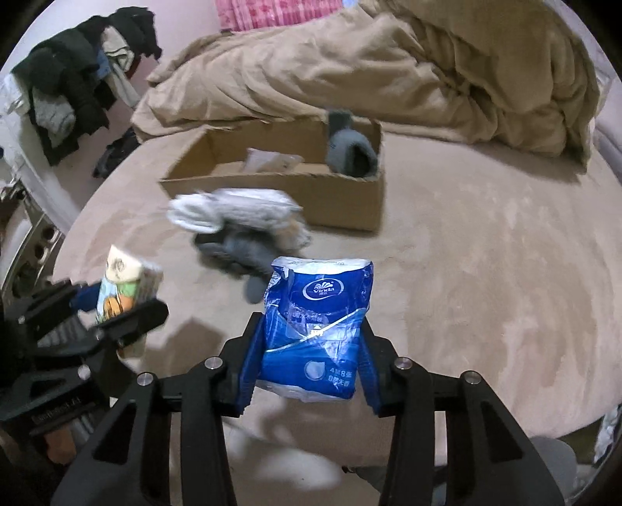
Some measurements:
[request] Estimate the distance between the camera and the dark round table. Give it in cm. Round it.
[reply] I'd need a view that shows the dark round table, and this one doesn't.
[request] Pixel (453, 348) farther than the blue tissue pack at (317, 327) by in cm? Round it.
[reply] The depth offset of pixel (453, 348) relative to the blue tissue pack at (317, 327) is 6 cm.
